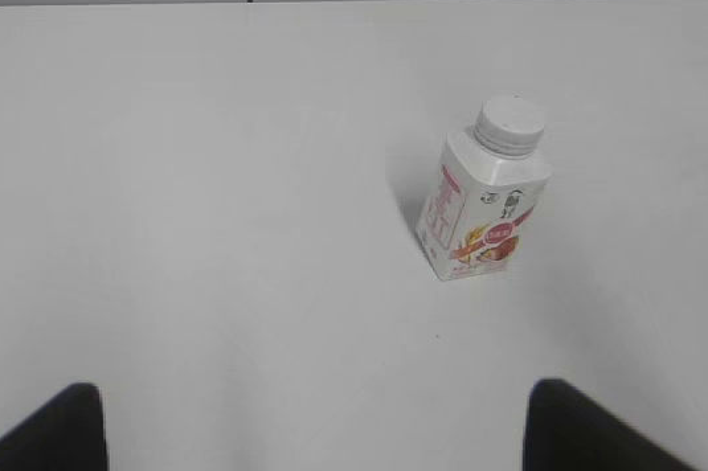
Along the gripper's axis, how far is the bottle ahead of the jaws? Use inches. Digits only.
=> 9.6
Along the hand's own axes, what displacement gets it to the cap? Use inches. Digits only. Count right and up and forward as positive.
=> [+4.0, +0.4, +9.4]
Does the hand's line of travel pass the bottle at a distance of 2 inches or less? Reply YES or NO.
=> NO
